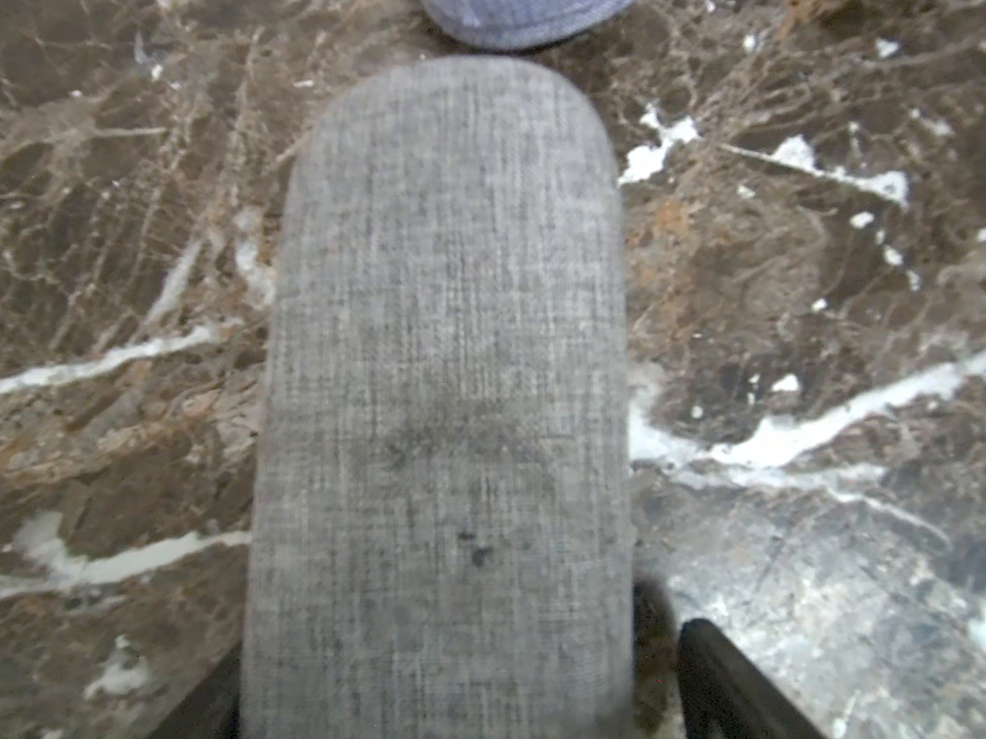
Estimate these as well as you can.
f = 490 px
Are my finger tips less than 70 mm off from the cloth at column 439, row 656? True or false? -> true
